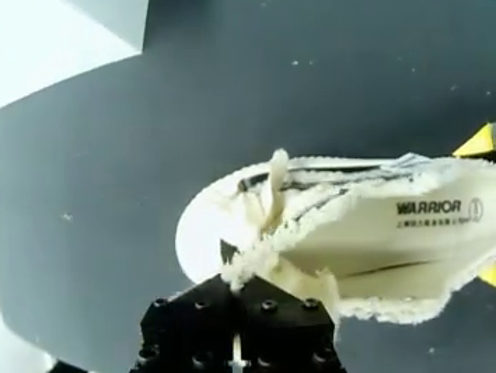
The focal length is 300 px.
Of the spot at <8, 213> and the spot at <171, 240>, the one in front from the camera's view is the spot at <171, 240>.
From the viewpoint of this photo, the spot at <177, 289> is 0.258 meters away.
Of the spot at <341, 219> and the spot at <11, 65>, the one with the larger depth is the spot at <11, 65>.
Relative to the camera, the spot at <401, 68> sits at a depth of 0.212 meters.
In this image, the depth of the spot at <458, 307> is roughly 0.191 meters.
